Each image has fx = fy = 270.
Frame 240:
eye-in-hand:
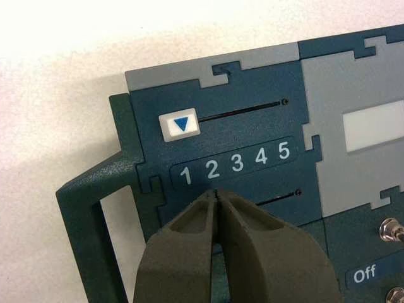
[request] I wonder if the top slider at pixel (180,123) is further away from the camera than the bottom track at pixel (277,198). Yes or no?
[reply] no
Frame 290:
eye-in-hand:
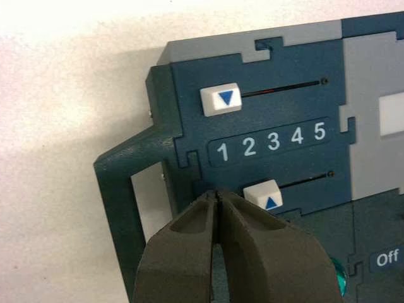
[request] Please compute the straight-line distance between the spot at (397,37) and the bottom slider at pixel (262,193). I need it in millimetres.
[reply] 126 millimetres
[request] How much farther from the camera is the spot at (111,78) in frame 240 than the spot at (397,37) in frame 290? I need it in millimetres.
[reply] 51 millimetres
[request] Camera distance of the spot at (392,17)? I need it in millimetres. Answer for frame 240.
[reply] 269 millimetres
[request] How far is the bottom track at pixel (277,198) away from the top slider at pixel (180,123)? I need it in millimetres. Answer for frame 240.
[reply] 78 millimetres
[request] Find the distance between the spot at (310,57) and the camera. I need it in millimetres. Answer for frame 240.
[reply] 162 millimetres
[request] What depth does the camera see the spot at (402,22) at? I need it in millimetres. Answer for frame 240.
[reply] 272 millimetres
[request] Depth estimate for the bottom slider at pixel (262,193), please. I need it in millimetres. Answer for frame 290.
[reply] 146 millimetres
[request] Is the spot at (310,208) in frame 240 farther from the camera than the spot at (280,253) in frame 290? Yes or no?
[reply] yes
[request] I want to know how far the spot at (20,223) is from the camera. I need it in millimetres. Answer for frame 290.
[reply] 211 millimetres
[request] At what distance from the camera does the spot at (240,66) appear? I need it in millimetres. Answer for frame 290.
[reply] 143 millimetres
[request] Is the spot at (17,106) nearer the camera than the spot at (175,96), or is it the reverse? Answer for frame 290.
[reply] the spot at (175,96)
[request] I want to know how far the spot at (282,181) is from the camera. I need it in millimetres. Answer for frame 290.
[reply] 161 millimetres
